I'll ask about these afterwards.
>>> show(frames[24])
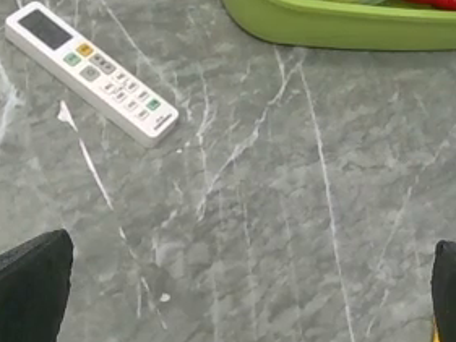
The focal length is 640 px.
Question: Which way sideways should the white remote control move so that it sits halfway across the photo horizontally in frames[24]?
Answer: right

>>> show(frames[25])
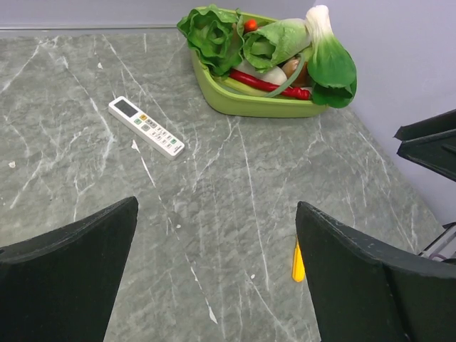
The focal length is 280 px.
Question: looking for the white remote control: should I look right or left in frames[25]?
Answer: left

